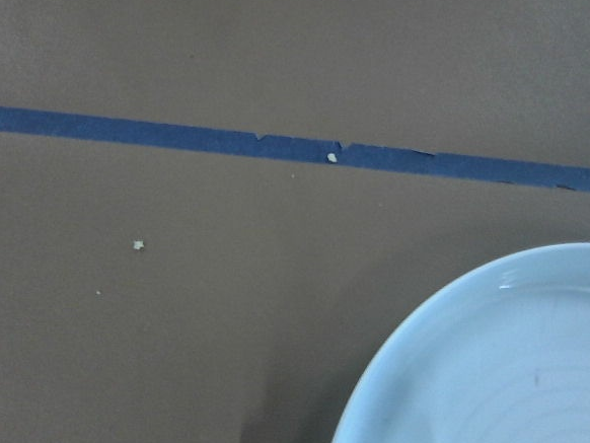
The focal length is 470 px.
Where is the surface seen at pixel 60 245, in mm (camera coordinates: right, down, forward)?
(-83, 9, 169)

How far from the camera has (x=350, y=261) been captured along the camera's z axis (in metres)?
0.171

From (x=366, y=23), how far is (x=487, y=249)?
102 millimetres

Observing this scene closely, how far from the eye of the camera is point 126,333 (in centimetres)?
16.3

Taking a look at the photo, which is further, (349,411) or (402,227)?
(402,227)

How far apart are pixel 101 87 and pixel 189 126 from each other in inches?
1.44

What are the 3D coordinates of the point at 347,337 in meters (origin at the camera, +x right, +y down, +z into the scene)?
(0.018, 0.041, 0.166)

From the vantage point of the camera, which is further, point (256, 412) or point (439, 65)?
point (439, 65)

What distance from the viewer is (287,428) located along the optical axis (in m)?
0.159

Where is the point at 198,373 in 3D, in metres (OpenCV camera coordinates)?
(-0.033, 0.052, 0.161)

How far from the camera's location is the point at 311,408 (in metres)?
0.160

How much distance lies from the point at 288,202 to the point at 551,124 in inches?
4.34

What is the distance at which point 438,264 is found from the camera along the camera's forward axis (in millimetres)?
172

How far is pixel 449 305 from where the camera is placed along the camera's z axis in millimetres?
157

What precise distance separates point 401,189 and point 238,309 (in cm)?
7.5

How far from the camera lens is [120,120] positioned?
0.179 m

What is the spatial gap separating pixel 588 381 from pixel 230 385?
0.124 meters

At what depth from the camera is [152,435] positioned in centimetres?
15.7

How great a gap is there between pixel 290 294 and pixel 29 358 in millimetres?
90

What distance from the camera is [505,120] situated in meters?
0.185

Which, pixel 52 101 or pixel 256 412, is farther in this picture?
pixel 52 101
